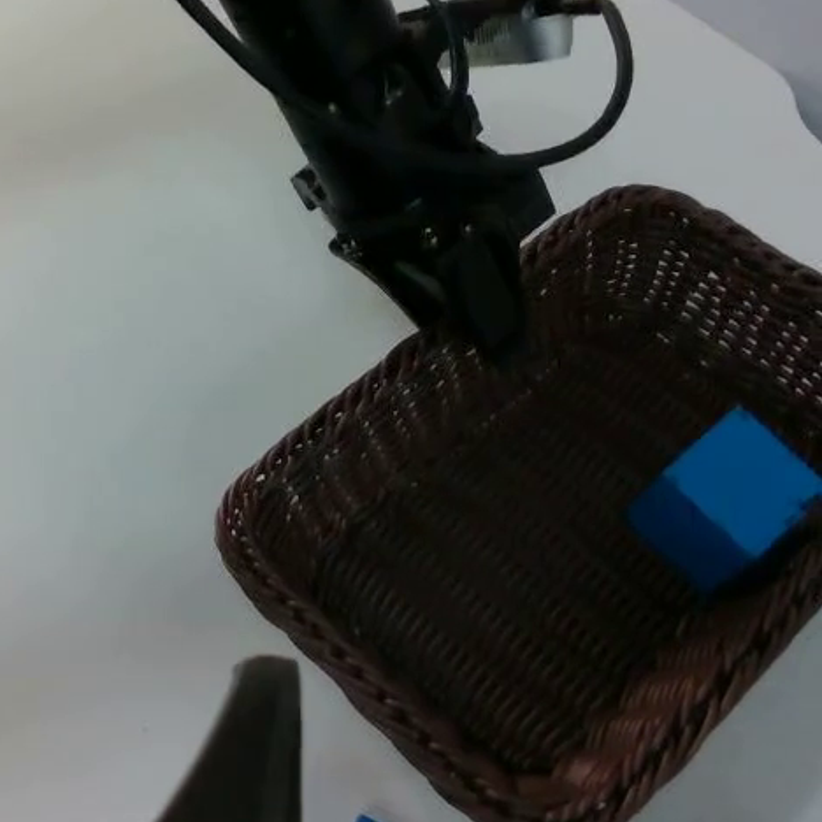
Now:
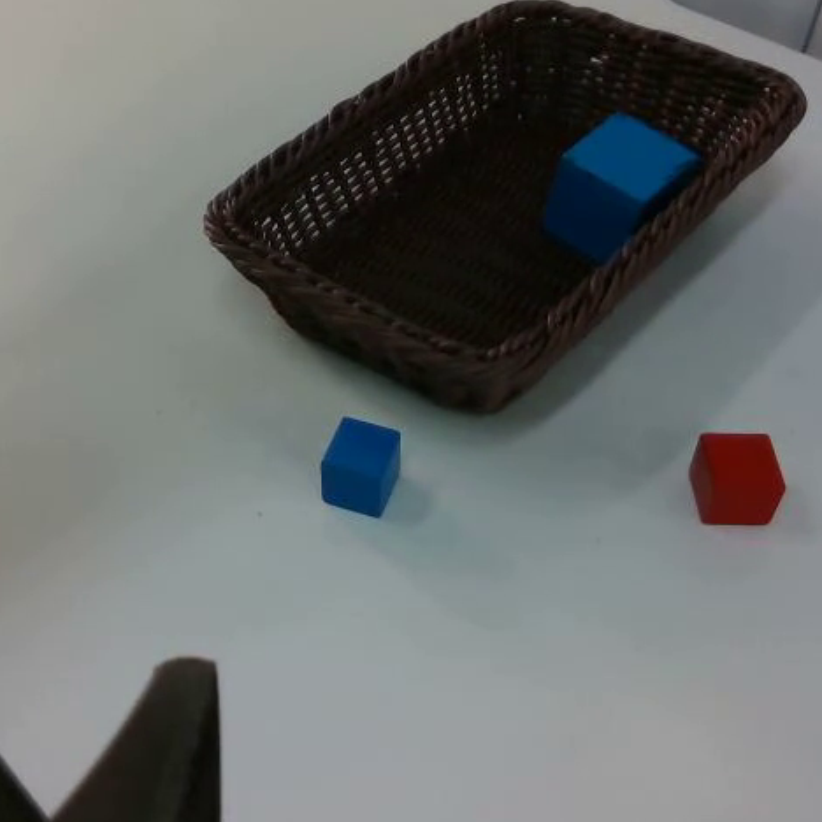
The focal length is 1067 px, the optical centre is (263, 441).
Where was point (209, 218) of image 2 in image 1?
[222, 519]
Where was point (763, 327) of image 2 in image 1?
out of view
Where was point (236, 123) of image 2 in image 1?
[271, 274]
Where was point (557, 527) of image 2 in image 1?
out of view
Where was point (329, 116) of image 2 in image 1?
[382, 367]
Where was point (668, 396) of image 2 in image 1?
[747, 783]
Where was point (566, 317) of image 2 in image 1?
[646, 764]
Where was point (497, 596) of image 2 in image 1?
out of view
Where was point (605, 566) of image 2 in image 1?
out of view
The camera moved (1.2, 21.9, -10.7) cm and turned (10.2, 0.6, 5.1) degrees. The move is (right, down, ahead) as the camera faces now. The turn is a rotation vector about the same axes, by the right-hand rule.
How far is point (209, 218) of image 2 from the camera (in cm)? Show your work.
Same point in image 1: (222, 519)
Lens distortion: small
Corrected for the turn = (222, 519) rotated by (-10.2, -0.6, -5.1) degrees = (225, 718)
Shift in y = 718 - 218 = 500 px
Pixels from centre = 718 - 441 = 277 px
Depth = (focal length * move down - pixels from centre * move ahead) / shift = (1067 * 21.9 - 277 * (-10.7)) / 500 = (23367.3 - (-2963.9)) / 500 = 26331.2 / 500 = 52.7 cm
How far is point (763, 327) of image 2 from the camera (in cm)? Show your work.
Same point in image 1: out of view, so can't triangulate
Depth by eye ~ 54.7 cm
